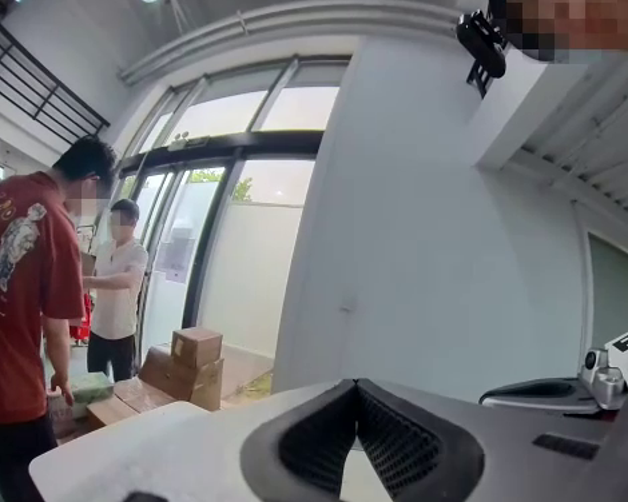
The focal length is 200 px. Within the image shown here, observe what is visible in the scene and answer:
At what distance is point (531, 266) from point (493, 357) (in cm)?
68.1

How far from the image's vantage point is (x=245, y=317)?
1556mm

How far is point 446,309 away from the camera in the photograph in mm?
946

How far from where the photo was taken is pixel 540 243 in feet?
2.932

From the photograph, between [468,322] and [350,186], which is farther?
[350,186]

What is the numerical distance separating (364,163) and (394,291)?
2.937 feet

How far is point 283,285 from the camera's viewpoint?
154.1cm

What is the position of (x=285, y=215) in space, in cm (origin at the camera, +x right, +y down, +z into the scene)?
(-24.2, -29.7, 172.3)

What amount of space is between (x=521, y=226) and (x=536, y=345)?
83.3cm

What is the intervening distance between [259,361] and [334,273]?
94.8 cm

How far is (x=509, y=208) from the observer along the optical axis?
40.12 inches

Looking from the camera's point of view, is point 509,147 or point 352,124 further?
point 352,124

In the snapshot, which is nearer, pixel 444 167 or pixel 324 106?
pixel 444 167

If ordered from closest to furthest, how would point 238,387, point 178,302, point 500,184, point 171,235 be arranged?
point 500,184 < point 238,387 < point 178,302 < point 171,235

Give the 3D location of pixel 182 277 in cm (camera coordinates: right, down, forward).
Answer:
(-123.8, 20.8, 178.1)

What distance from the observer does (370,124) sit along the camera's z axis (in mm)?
1445

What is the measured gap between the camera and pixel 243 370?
4.743ft

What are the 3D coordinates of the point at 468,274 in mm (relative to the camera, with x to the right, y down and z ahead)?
(904, 115, 971)

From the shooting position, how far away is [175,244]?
6.270 ft

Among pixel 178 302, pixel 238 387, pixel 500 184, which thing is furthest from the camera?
pixel 178 302

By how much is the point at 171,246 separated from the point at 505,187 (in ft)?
9.719

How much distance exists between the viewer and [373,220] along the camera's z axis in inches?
47.12

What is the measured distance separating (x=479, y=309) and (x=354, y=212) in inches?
37.89
